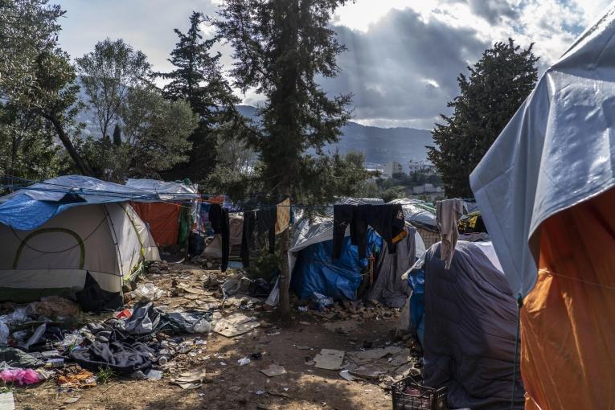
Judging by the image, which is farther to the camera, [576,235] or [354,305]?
[354,305]

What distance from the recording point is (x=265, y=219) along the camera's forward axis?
8312 millimetres

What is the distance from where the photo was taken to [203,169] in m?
26.0

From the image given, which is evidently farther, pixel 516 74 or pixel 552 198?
pixel 516 74

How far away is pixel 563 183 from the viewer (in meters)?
1.96

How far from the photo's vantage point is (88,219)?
9398 millimetres

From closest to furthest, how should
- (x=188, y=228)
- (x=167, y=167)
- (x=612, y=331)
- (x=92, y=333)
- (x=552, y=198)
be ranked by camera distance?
1. (x=552, y=198)
2. (x=612, y=331)
3. (x=92, y=333)
4. (x=188, y=228)
5. (x=167, y=167)

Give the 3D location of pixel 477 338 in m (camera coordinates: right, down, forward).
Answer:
(2.18, 1.71, 5.19)

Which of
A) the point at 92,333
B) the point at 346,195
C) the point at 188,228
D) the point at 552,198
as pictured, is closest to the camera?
the point at 552,198

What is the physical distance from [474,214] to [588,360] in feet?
31.5

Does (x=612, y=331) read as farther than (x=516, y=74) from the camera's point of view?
No

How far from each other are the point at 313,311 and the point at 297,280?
3.37 feet

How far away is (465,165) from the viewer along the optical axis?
19.6 metres

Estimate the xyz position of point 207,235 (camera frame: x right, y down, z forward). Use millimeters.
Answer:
(-4044, 1256, 16469)

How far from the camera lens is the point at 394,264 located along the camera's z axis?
10.6 metres

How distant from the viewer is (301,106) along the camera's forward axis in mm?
8719

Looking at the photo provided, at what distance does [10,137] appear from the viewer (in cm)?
1376

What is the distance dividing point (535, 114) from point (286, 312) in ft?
24.5

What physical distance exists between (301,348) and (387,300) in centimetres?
347

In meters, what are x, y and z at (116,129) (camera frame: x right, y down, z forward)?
(-9.93, -3.94, 21.08)

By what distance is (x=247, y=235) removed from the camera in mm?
8641

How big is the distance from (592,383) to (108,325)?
7521 mm

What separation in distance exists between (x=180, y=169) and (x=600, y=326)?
25.6 meters
